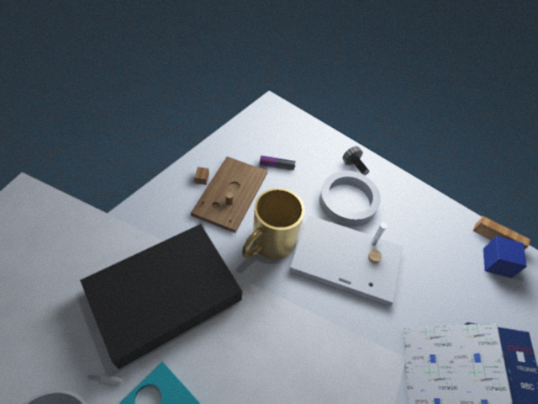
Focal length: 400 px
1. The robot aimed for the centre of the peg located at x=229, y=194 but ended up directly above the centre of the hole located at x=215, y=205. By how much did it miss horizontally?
About 0.024 m.
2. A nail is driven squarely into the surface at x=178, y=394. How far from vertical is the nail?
About 0°.
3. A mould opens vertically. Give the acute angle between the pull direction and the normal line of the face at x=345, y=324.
About 2°.
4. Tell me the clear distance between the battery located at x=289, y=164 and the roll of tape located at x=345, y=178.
About 0.060 m.
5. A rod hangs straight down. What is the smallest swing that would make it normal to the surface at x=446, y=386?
About 36°.
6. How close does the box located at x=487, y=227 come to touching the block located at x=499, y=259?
About 0.011 m.
